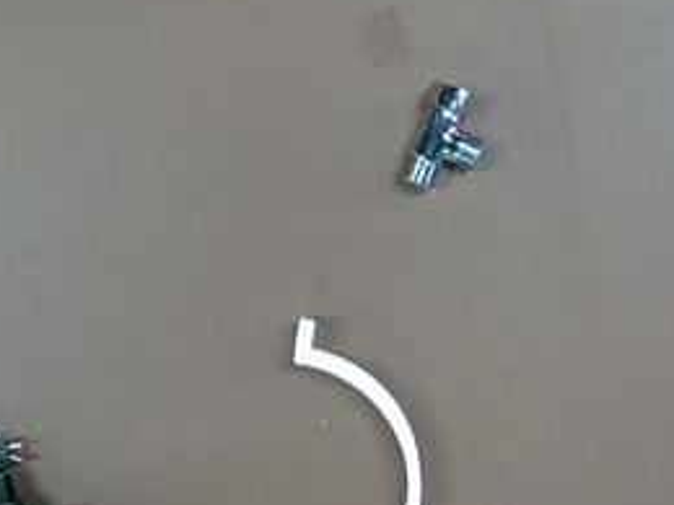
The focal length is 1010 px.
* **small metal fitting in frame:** Yes
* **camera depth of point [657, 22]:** 575mm
